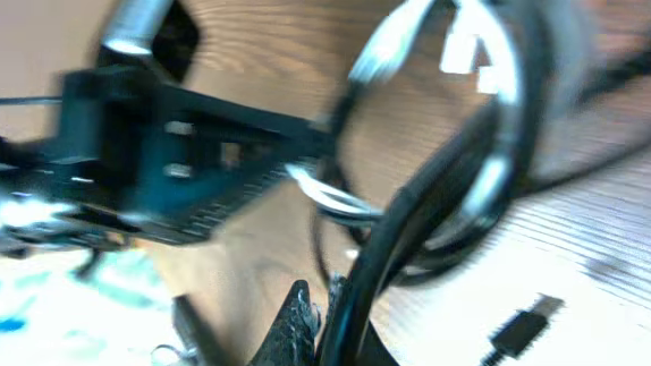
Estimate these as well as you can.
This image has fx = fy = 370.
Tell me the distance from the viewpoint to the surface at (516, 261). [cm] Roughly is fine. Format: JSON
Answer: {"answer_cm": 20}
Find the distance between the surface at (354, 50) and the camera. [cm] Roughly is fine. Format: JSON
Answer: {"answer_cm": 28}
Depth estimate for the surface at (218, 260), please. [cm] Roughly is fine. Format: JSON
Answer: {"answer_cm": 51}
